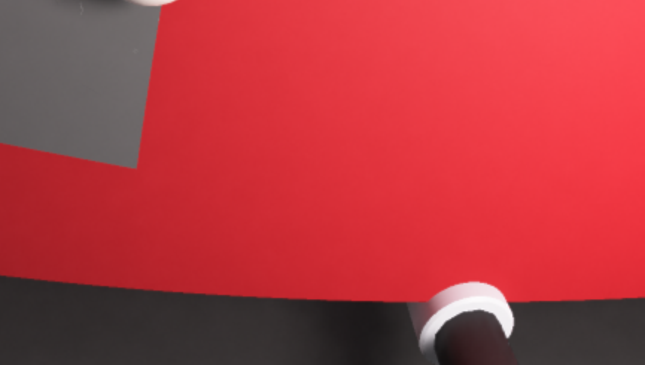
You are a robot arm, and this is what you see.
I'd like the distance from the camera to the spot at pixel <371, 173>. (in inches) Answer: 19.3in, roughly.
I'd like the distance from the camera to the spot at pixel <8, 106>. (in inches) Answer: 16.8in, roughly.
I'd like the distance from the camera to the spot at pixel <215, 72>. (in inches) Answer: 17.1in, roughly.
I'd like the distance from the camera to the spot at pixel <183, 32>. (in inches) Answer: 16.4in, roughly.
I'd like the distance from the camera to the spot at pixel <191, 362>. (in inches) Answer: 26.4in, roughly.
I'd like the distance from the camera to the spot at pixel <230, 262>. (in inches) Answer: 20.4in, roughly.
